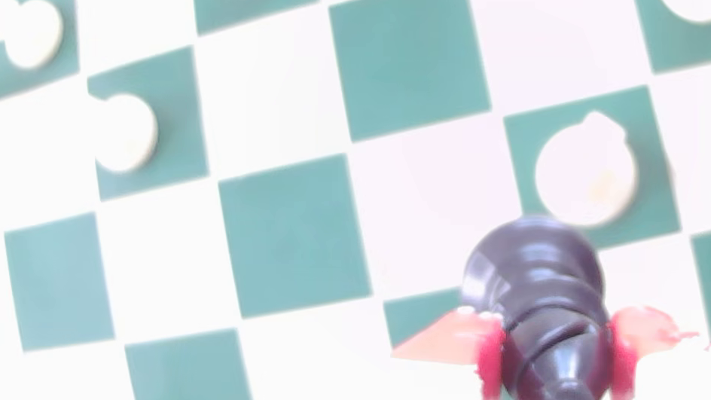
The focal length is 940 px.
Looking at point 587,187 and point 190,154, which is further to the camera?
point 190,154

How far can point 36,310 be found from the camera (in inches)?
9.98

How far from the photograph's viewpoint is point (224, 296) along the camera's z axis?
238 mm

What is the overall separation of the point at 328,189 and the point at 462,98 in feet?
0.132

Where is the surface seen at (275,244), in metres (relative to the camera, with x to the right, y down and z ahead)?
(-0.021, 0.011, 0.236)

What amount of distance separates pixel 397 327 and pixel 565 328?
117mm

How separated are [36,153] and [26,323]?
50mm

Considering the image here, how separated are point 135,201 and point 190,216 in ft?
0.059

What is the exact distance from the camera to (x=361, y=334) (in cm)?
22.8

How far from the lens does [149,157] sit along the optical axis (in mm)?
246

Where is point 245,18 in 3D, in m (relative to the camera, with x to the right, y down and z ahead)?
(-0.030, -0.048, 0.242)

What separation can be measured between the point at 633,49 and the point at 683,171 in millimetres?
32

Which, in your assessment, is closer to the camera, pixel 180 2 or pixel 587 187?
pixel 587 187

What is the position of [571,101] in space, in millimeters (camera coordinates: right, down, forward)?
(51, -24, 218)

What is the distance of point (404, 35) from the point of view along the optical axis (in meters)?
0.230

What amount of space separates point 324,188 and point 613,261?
7.3 centimetres

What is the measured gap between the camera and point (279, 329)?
23.4cm

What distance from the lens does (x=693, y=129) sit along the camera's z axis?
0.691ft

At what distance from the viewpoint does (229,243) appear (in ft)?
0.783

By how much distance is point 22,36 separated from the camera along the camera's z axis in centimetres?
25.5
